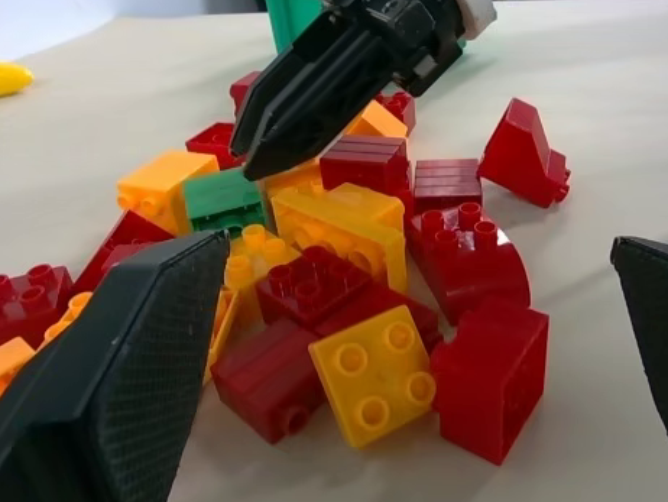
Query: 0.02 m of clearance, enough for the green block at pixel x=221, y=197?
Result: No.
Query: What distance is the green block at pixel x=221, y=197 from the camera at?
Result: 0.256 m.
